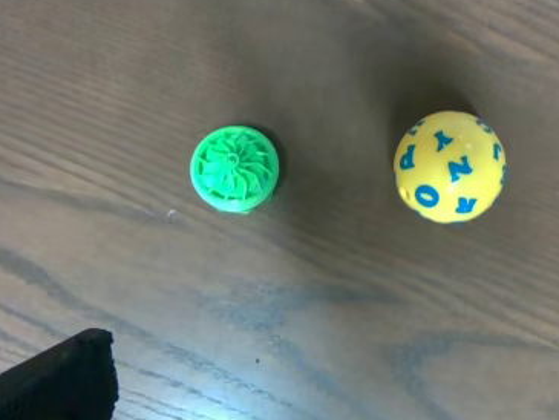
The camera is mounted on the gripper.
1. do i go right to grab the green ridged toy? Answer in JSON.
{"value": false}
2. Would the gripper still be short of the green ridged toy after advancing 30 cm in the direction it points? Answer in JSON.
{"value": false}
